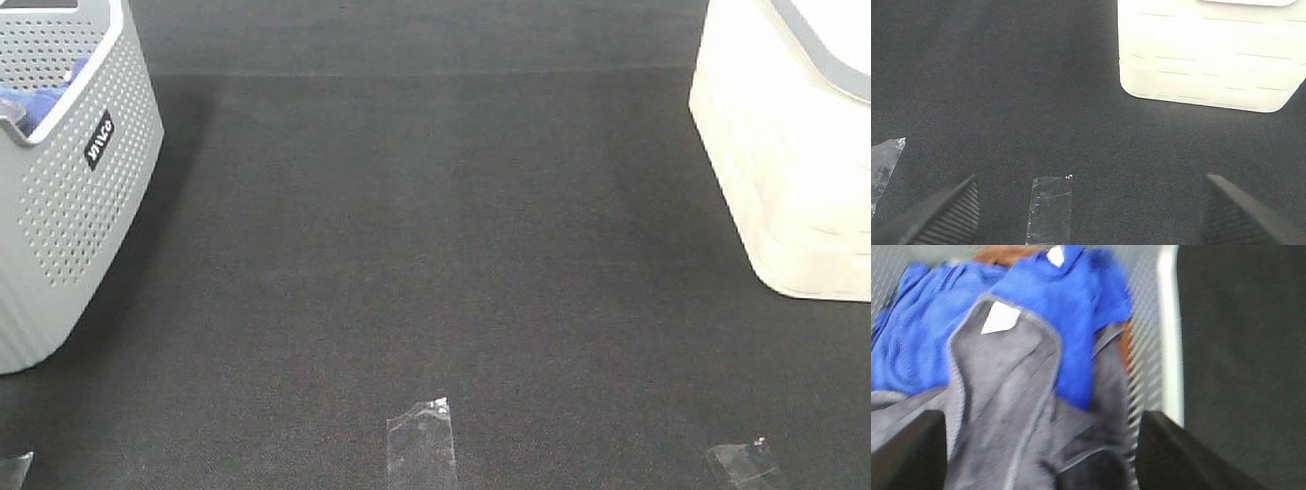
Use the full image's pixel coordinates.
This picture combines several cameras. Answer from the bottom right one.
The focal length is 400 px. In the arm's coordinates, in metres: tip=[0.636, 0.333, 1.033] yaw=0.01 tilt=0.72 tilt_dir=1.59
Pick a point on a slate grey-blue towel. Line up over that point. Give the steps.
Slate grey-blue towel: pixel (1015, 442)
Where the gripper would land: (1039, 468)
Gap right in the image: about -0.019 m
Gap up in the image: about 0.019 m
Image right, in the arm's axes = (cos(yaw), sin(yaw)) = (cos(0.01), sin(0.01)) = (1.000, 0.010)
Image up, in the arm's axes = (-sin(yaw), cos(yaw)) = (-0.010, 1.000)
Move = gap right * image right + gap up * image up = -0.019 * (1.000, 0.010) + 0.019 * (-0.010, 1.000) = (-0.019, 0.019) m
Goal = tip + move = (0.636, 0.333) + (-0.019, 0.019) = (0.617, 0.352) m
Distance to move = sqrt((-0.019)^2 + 0.019^2) = 0.027 m
Lined up already (within 0.02 m)? 0.027 >= 0.02, so no
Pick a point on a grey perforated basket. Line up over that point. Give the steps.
Grey perforated basket: pixel (1151, 253)
Where the gripper would land: (1039, 468)
Gap right in the image: about 0.092 m
Gap up in the image: about 0.170 m
Image right, in the arm's axes = (cos(yaw), sin(yaw)) = (cos(0.01), sin(0.01)) = (1.000, 0.010)
Image up, in the arm's axes = (-sin(yaw), cos(yaw)) = (-0.010, 1.000)
Move = gap right * image right + gap up * image up = 0.092 * (1.000, 0.010) + 0.170 * (-0.010, 1.000) = (0.090, 0.171) m
Goal = tip + move = (0.636, 0.333) + (0.090, 0.171) = (0.726, 0.504) m
Distance to move = sqrt(0.090^2 + 0.171^2) = 0.193 m
Lined up already (within 0.02 m)? 0.193 >= 0.02, so no
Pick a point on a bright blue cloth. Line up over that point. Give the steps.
Bright blue cloth: pixel (1052, 298)
Where the gripper would land: (1039, 468)
Gap right in the image: about 0.012 m
Gap up in the image: about 0.158 m
Image right, in the arm's axes = (cos(yaw), sin(yaw)) = (cos(0.01), sin(0.01)) = (1.000, 0.010)
Image up, in the arm's axes = (-sin(yaw), cos(yaw)) = (-0.010, 1.000)
Move = gap right * image right + gap up * image up = 0.012 * (1.000, 0.010) + 0.158 * (-0.010, 1.000) = (0.010, 0.158) m
Goal = tip + move = (0.636, 0.333) + (0.010, 0.158) = (0.646, 0.491) m
Distance to move = sqrt(0.010^2 + 0.158^2) = 0.158 m
Lined up already (within 0.02 m)? 0.158 >= 0.02, so no
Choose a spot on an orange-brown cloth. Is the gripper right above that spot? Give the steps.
Orange-brown cloth: pixel (1004, 253)
Where the gripper would land: (1039, 468)
Gap right in the image: about -0.041 m
Gap up in the image: about 0.232 m
Image right, in the arm's axes = (cos(yaw), sin(yaw)) = (cos(0.01), sin(0.01)) = (1.000, 0.010)
Image up, in the arm's axes = (-sin(yaw), cos(yaw)) = (-0.010, 1.000)
Move = gap right * image right + gap up * image up = -0.041 * (1.000, 0.010) + 0.232 * (-0.010, 1.000) = (-0.043, 0.232) m
Goal = tip + move = (0.636, 0.333) + (-0.043, 0.232) = (0.593, 0.565) m
Distance to move = sqrt((-0.043)^2 + 0.232^2) = 0.236 m
Lined up (within 0.02 m)? 0.236 >= 0.02, so no
